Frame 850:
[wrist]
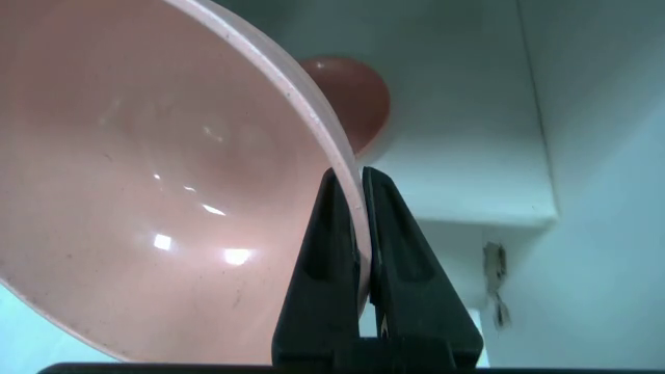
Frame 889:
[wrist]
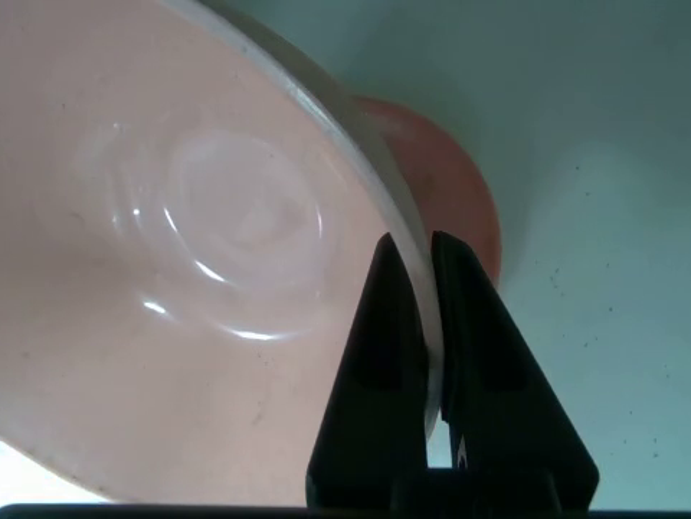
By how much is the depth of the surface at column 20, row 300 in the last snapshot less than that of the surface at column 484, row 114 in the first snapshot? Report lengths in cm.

19.3 cm

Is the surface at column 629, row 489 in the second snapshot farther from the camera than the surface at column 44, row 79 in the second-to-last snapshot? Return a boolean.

true

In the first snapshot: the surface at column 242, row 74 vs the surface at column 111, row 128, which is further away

the surface at column 111, row 128

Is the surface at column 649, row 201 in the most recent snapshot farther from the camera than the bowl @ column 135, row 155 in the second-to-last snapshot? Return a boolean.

true

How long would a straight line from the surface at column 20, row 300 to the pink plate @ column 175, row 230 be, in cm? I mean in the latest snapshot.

5.6 cm

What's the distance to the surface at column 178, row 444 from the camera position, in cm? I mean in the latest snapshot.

17.5 cm

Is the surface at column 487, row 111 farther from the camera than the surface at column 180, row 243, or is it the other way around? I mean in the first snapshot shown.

the surface at column 487, row 111

